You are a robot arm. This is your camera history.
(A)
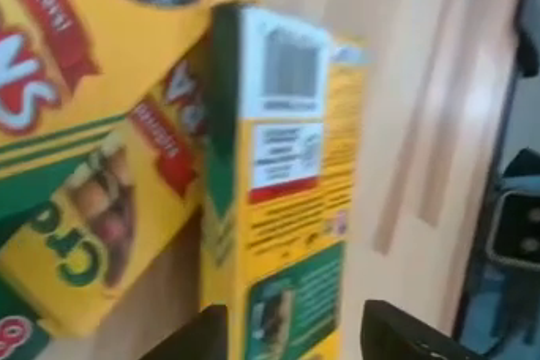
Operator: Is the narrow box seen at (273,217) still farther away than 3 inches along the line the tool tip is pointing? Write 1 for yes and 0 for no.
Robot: 0
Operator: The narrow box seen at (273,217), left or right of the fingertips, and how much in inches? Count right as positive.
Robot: -0.2
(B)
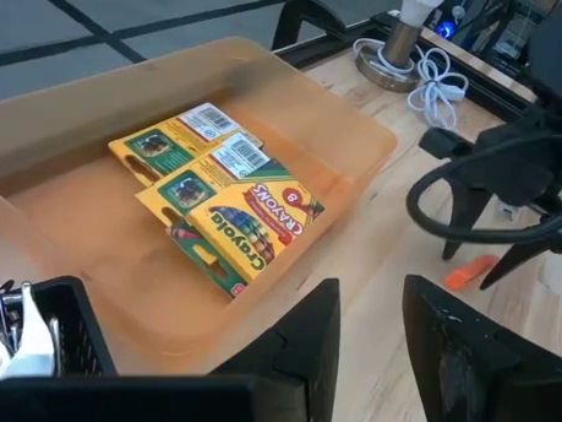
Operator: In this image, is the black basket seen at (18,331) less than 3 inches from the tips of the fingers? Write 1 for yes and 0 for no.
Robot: 0
